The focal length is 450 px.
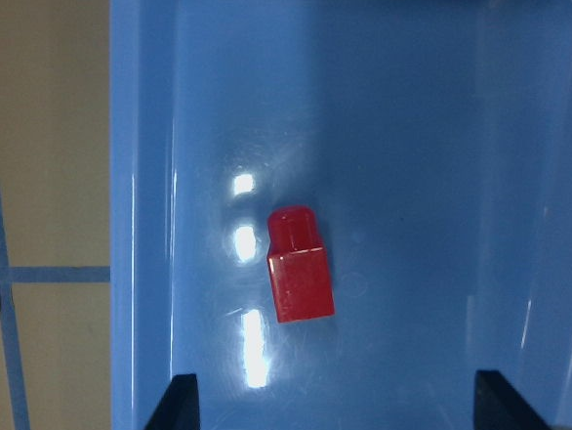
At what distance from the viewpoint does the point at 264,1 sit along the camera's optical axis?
0.24 metres

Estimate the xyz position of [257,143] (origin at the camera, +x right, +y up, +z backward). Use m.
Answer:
(-0.016, 0.040, -0.251)

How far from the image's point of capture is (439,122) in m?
0.25

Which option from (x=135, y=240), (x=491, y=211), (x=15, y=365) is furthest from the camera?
(x=15, y=365)

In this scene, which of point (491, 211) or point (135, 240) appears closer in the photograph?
point (135, 240)

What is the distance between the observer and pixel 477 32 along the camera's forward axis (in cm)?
23.8

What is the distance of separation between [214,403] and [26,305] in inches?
4.94

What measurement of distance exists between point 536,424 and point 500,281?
0.541ft

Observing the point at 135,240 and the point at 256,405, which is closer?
the point at 135,240

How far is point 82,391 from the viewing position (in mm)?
279

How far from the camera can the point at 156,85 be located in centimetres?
23.2

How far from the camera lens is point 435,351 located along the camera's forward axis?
26.9cm

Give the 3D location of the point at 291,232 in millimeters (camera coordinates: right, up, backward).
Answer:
(3, -9, -235)

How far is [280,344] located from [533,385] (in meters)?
0.15

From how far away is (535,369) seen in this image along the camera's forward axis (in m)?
0.26

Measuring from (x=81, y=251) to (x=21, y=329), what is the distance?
6.2cm

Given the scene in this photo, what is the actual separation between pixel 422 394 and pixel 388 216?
113 millimetres

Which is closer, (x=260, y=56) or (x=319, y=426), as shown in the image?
(x=260, y=56)

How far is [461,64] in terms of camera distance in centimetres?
24.1

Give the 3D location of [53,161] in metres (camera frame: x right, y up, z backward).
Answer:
(-0.129, 0.029, -0.255)

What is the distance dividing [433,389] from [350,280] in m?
0.09

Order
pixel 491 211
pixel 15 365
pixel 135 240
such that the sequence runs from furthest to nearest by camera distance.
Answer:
pixel 15 365 > pixel 491 211 > pixel 135 240

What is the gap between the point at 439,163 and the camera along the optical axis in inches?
9.84
